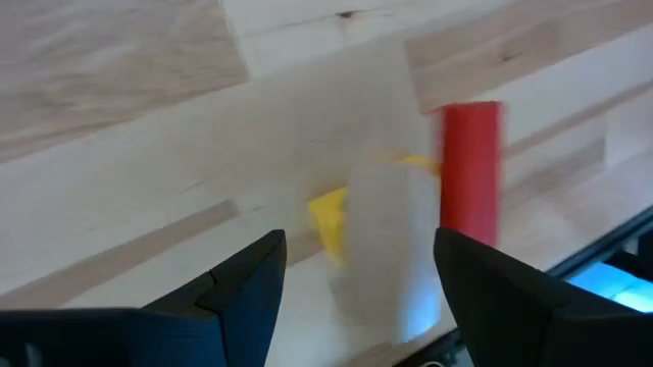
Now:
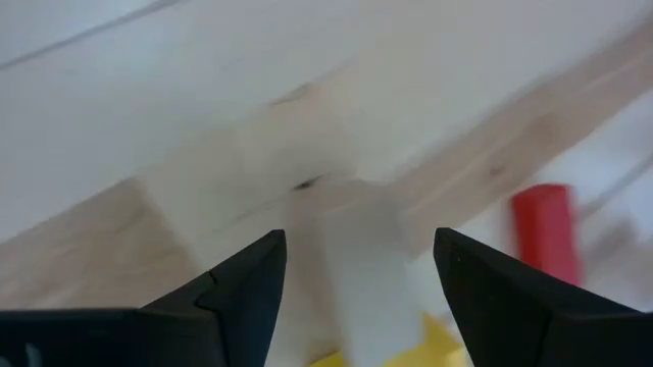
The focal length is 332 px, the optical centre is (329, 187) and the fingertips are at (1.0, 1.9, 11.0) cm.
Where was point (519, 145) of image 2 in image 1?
[530, 39]
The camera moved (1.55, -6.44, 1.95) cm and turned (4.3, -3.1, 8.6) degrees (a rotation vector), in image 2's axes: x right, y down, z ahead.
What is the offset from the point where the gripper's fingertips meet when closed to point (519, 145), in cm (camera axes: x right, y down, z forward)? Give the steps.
Same point in image 1: (530, 39)
Lens distortion: small
Without the rotation = (530, 39) rotated by (-4.3, 3.1, -8.6) degrees = (525, 34)
Parallax in y = 34 - 145 = -111 px
Pixels from centre = 34 - 187 = -153 px
Depth = (focal length · move down - pixels from centre · move ahead) / parallax = (332 · (-6.44) - (-153) · 1.95) / (-111) = (-2138.08 - (-298.35)) / (-111) = -1839.73 / (-111) = 16.6 cm
Right of the camera = (x - centre x) · depth / focal length = (519 - 329) · 16.6 / 332 = 9.5 cm
Down from the camera = (y - centre y) · depth / focal length = (145 - 187) · 16.6 / 332 = -2.1 cm
From the fingertips = (right, down, depth) - fingertips = (9.5, -2.1, 16.6) - (1.0, 1.9, 11.0) = (8.5, -4.0, 5.6) cm
Is that point where the fingertips would close? no
